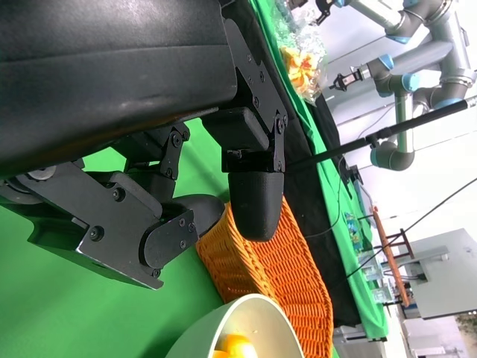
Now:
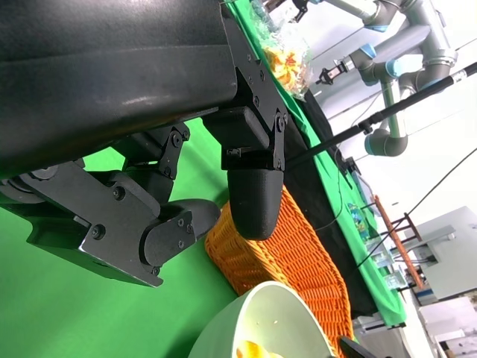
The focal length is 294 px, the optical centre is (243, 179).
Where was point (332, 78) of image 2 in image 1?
[346, 85]
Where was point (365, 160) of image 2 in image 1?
[369, 170]
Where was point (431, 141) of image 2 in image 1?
[437, 159]
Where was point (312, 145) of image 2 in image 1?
[317, 151]
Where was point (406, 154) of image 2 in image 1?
[411, 169]
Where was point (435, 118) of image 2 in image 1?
[445, 136]
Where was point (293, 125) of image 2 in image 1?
[300, 129]
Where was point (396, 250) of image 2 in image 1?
[387, 264]
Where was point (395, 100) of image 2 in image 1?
[407, 115]
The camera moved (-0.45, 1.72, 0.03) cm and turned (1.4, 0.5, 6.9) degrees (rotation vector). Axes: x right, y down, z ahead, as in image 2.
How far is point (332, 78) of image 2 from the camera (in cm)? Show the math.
In image 1: (346, 85)
Lens distortion: small
Without the rotation = (346, 85) rotated by (-1.4, -0.5, -6.9) degrees = (331, 82)
Shift in y = 82 - 78 = 4 px, too small to triangulate
Depth: about 142.0 cm
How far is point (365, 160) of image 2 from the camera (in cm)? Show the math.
In image 1: (369, 170)
Lens distortion: small
Without the rotation = (369, 170) rotated by (-1.4, -0.5, -6.9) degrees = (364, 162)
Shift in y = 162 - 160 = 2 px, too small to triangulate
Depth: about 205.8 cm
